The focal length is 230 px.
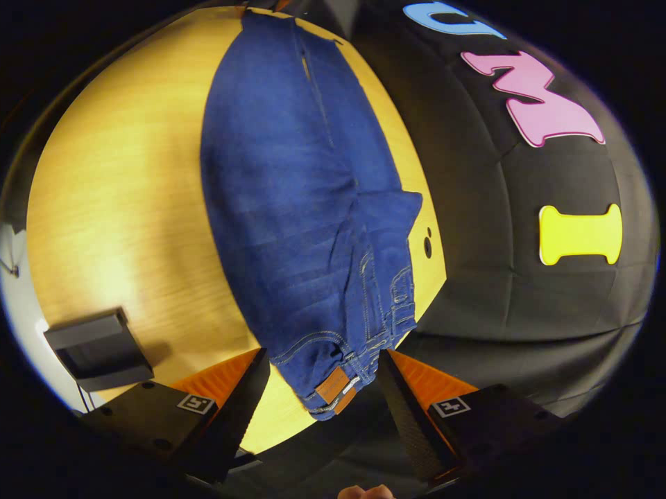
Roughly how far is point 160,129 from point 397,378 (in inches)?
9.66

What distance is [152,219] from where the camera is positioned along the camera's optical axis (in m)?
0.11

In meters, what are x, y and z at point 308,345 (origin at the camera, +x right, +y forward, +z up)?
(-0.020, 0.171, -0.092)

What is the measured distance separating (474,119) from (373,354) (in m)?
0.59

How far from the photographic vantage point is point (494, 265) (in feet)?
1.48

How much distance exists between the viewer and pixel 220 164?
140 millimetres

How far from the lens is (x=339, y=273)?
0.659 feet

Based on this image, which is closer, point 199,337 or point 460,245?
point 199,337

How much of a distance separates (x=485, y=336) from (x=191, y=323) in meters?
0.69

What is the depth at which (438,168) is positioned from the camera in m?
0.49

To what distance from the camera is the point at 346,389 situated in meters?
0.18

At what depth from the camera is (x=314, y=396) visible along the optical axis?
0.16m

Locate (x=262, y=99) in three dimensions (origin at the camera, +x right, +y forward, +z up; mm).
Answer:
(-68, 164, 171)

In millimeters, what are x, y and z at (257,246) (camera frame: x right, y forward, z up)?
(-55, 156, 3)

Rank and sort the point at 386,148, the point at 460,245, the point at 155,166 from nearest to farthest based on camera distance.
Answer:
the point at 155,166
the point at 386,148
the point at 460,245

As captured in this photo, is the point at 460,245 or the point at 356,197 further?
the point at 460,245

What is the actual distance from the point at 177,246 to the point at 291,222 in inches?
3.64

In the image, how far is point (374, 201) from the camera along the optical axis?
27.7 centimetres

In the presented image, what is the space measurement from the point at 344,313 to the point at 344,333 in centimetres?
2.3

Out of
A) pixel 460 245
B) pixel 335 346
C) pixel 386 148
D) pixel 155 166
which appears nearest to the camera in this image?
pixel 155 166

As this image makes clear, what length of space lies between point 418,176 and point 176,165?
1.627ft

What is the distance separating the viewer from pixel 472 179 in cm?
43.4

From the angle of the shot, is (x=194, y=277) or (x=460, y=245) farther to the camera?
(x=460, y=245)
